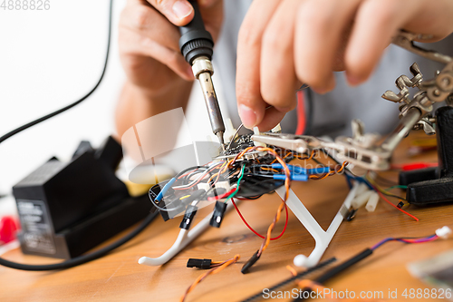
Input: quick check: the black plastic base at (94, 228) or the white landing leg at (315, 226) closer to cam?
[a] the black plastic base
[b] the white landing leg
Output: [b] the white landing leg
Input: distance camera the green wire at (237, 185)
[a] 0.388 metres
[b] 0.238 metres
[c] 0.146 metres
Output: [b] 0.238 metres
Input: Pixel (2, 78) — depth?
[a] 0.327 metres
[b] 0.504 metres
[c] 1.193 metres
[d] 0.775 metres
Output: [b] 0.504 metres
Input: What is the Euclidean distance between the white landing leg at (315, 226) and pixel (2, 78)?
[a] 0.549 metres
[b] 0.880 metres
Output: [a] 0.549 metres
